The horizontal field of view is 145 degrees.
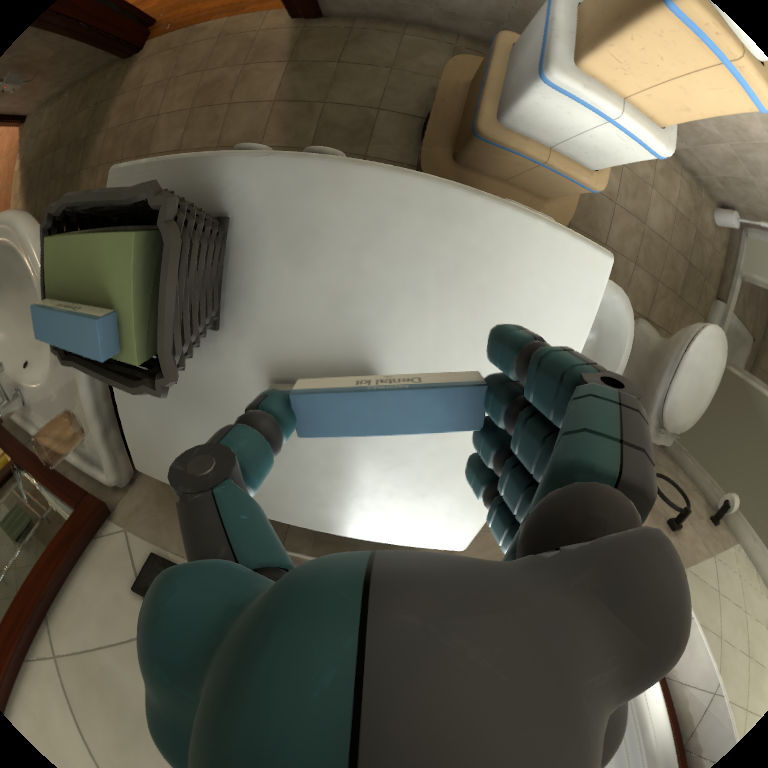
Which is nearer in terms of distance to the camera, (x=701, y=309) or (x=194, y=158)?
(x=194, y=158)

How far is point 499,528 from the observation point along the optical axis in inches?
5.65

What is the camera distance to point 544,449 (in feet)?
0.35

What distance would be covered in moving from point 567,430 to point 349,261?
0.22m

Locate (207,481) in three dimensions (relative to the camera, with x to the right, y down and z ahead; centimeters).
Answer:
(-6.6, 3.7, 9.7)

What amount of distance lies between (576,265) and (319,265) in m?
0.23

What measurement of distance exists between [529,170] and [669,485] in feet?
4.68

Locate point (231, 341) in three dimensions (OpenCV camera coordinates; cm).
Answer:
(-15.0, -4.2, 27.1)

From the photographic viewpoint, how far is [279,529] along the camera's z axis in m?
0.50

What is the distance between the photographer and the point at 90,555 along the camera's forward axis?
0.29 meters

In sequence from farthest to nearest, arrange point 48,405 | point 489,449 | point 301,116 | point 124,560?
1. point 301,116
2. point 48,405
3. point 124,560
4. point 489,449

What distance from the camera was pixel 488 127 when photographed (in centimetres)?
41.9

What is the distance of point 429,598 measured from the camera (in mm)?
25

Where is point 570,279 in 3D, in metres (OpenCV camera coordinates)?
(0.173, -0.097, 0.234)

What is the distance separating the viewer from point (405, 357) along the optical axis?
27.4 centimetres

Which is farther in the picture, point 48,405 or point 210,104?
point 210,104

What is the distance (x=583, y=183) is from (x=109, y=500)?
1.19 m

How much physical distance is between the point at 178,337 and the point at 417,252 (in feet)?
0.63

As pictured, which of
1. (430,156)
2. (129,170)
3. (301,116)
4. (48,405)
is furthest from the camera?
(301,116)

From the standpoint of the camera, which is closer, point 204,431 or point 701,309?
point 204,431

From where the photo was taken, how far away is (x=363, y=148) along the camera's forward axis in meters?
0.81

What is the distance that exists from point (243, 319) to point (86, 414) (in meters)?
0.39

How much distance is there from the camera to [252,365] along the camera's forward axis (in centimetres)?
28.2
